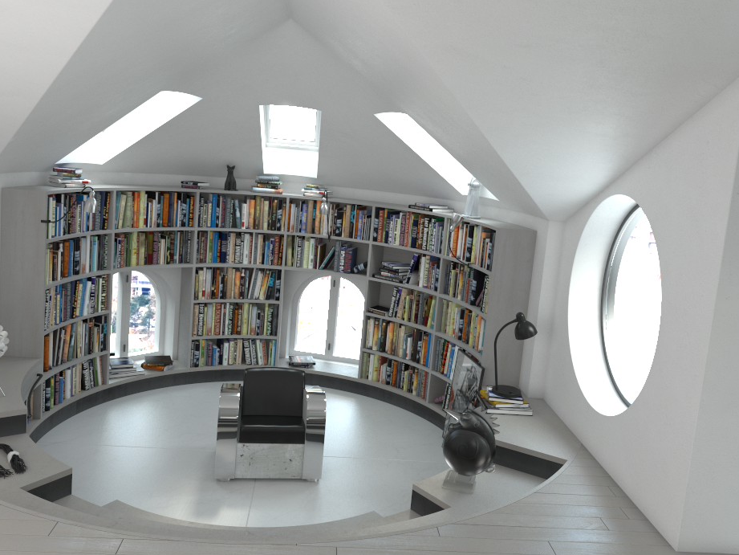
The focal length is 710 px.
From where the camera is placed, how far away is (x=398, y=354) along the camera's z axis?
7420mm

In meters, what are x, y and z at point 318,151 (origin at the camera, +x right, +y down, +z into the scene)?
(-0.55, -1.36, 7.63)

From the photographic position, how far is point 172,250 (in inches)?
285

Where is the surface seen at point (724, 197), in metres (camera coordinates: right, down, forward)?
(1.74, -0.39, 3.46)

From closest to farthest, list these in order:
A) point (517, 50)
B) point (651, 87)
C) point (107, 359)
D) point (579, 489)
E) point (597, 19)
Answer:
point (597, 19) → point (517, 50) → point (651, 87) → point (579, 489) → point (107, 359)

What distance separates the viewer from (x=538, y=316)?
5.80 metres

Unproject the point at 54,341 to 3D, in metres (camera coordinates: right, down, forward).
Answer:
(-2.73, 0.55, 6.22)

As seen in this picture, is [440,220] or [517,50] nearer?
[517,50]

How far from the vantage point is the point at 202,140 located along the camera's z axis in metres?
6.86

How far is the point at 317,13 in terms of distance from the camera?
438cm

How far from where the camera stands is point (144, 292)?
26.4 metres

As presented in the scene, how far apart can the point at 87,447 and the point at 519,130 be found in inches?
169

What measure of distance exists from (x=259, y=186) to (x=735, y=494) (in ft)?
17.3

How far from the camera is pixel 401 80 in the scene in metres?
4.47

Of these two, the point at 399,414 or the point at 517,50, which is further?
the point at 399,414

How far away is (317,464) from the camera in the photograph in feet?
18.4

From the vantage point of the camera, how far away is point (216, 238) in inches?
294

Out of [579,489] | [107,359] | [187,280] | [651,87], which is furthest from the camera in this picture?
[187,280]

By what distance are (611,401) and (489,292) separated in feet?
4.79

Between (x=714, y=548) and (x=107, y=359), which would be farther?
(x=107, y=359)

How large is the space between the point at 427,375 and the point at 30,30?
194 inches

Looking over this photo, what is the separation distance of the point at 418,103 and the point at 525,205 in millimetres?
1497

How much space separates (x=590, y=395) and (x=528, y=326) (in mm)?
717
